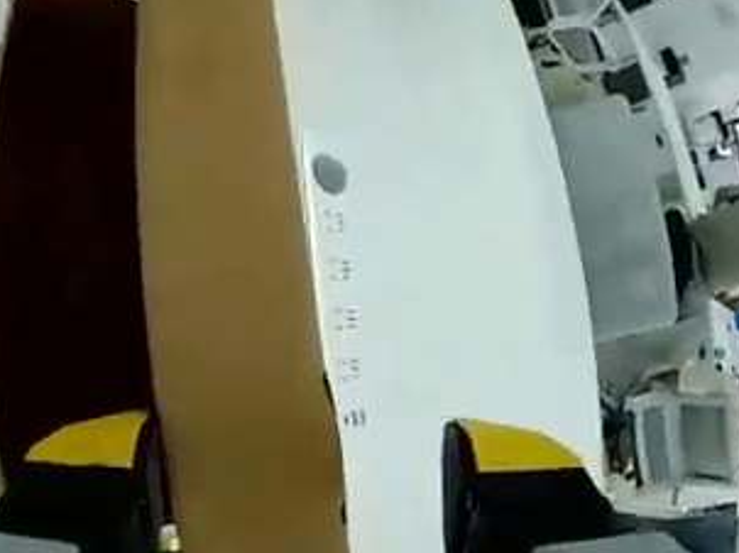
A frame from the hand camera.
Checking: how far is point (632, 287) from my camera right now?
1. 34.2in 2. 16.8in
1. 34.2in

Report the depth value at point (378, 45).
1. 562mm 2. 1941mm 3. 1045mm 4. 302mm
1. 562mm

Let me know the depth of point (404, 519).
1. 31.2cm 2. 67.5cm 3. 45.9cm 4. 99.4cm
3. 45.9cm

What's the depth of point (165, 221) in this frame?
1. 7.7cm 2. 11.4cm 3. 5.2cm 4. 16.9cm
2. 11.4cm

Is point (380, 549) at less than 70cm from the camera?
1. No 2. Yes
2. Yes

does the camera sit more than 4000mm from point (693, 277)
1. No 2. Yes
1. No

